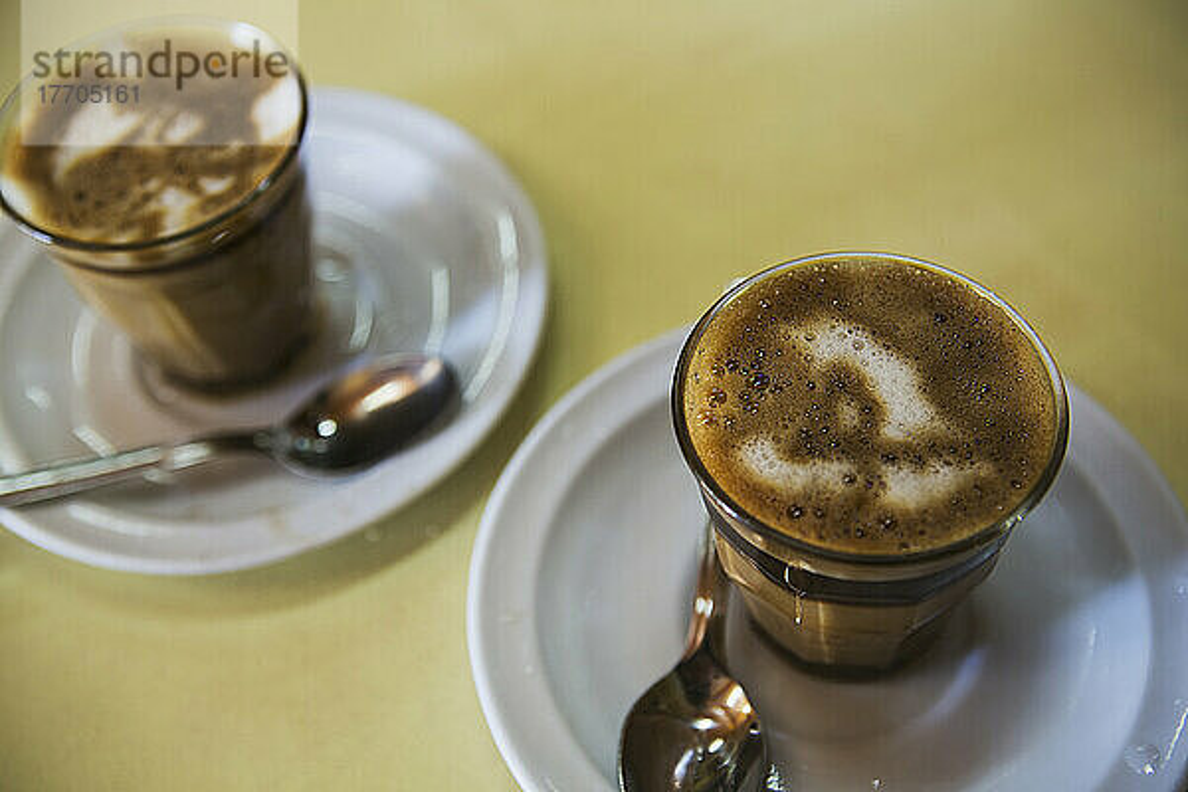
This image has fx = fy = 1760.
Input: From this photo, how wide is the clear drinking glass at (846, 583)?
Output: about 0.080 metres
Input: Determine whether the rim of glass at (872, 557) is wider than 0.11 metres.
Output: no
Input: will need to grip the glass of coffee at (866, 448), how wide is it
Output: about 0.075 metres
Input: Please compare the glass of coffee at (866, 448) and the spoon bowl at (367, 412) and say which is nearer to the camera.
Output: the glass of coffee
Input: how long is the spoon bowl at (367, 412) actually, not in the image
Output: about 0.047 metres
